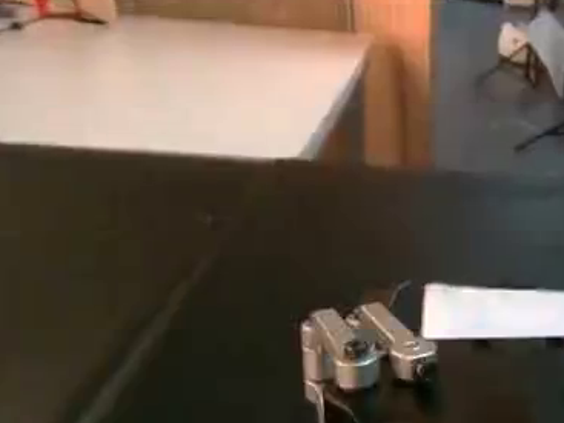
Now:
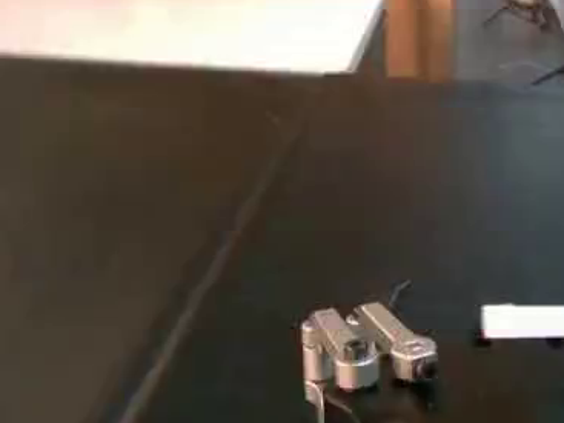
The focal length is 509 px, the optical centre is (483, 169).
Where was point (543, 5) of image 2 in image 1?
[535, 64]
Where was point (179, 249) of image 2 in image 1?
[36, 412]
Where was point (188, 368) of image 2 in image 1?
out of view
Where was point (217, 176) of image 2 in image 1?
[120, 296]
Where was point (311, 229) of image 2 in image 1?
[217, 377]
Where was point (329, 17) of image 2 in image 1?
[296, 90]
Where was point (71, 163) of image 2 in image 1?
out of view
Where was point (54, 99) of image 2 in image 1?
out of view
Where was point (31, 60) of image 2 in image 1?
out of view
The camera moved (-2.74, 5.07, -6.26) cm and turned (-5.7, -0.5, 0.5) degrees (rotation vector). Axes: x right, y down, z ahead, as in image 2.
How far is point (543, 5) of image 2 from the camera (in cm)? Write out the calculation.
Same point in image 1: (535, 64)
Lens distortion: small
Without the rotation = (535, 64) rotated by (5.7, 0.5, -0.5) degrees = (540, 9)
Shift in y = 9 - 5 = 4 px, too small to triangulate
Estimated depth: about 374.3 cm
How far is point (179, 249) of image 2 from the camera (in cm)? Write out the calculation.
Same point in image 1: (36, 412)
Lens distortion: small
Without the rotation = (36, 412) rotated by (5.7, 0.5, -0.5) degrees = (64, 355)
Shift in x = 64 - 179 = -115 px
Pixels from centre = 64 - 483 = -419 px
Depth = (focal length * move right - pixels from centre * move ahead) / shift = (509 * (-2.74) - (-419) * (-6.26)) / (-115) = (-1394.66 - 2622.94) / (-115) = -4017.6 / (-115) = 34.9 cm
